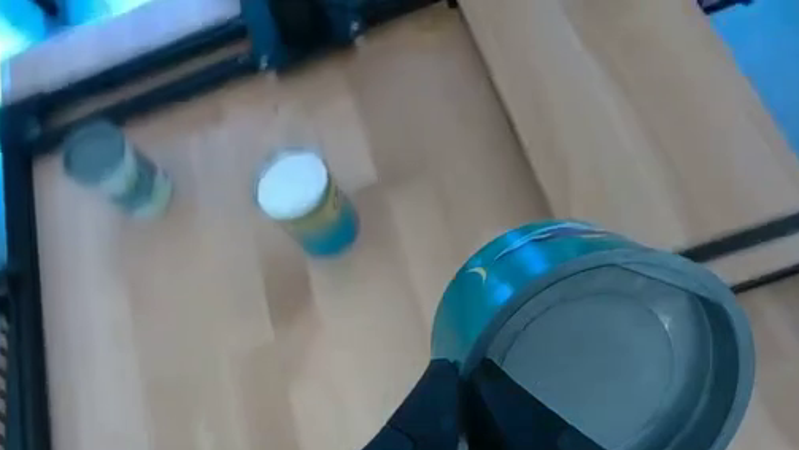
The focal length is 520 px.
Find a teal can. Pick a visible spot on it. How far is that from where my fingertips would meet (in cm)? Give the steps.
Where the fingertips would meet: at (457, 381), depth ≈ 11.0 cm
Teal can: at (607, 320), depth ≈ 12.0 cm
Ahead = object depth − fingertip depth = 12.0 − 11.0 = 1.0 cm
Right of the fingertips ≈ 3.6 cm
Down from the fingertips ≈ -1.2 cm
Total distance = √(ahead² + right² + down²) = √(1.0² + 3.6² + (-1.2)²) = 3.9 cm
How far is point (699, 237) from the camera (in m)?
0.407
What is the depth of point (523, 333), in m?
0.119
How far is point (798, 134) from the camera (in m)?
0.468
